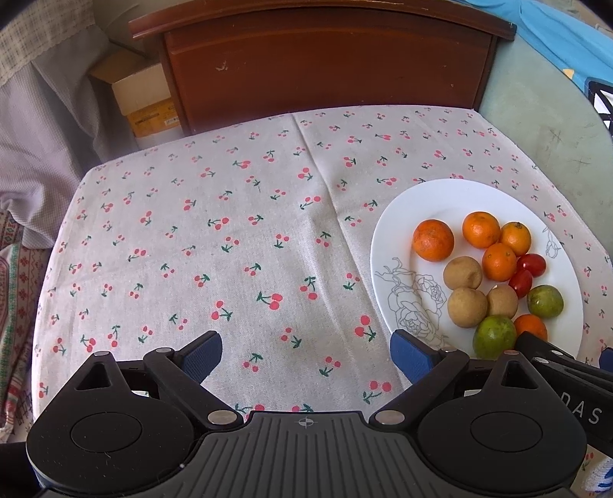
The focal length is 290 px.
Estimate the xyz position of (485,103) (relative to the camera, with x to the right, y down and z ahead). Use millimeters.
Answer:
(284, -257, 335)

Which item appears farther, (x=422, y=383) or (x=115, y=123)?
(x=115, y=123)

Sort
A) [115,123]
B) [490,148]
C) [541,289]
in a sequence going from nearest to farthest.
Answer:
1. [541,289]
2. [490,148]
3. [115,123]

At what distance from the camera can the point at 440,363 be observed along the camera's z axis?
0.280ft

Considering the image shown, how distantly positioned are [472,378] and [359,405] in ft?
0.294

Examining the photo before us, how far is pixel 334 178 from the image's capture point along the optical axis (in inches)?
9.69

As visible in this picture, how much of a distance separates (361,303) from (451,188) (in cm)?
14.0

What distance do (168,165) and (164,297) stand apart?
0.161 m

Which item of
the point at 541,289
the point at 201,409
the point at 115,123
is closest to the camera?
the point at 201,409

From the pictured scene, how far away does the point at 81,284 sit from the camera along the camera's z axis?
199 mm

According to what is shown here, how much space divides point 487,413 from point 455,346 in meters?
0.122

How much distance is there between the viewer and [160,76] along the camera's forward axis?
13.46 inches

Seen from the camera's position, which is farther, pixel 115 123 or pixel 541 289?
pixel 115 123

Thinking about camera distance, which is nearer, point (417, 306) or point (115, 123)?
point (417, 306)

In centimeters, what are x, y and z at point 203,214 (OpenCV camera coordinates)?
(-9.0, -4.4, 23.5)

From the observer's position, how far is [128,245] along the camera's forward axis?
0.220 metres

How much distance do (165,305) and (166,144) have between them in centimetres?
21.4

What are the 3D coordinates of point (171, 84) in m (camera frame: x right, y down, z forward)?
(-0.170, -0.225, 0.275)

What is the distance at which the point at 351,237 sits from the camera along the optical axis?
0.216 m

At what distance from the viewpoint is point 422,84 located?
31.3 centimetres

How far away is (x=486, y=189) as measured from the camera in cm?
22.8

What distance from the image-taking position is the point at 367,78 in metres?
0.302

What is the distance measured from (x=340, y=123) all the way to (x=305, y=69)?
0.083 metres
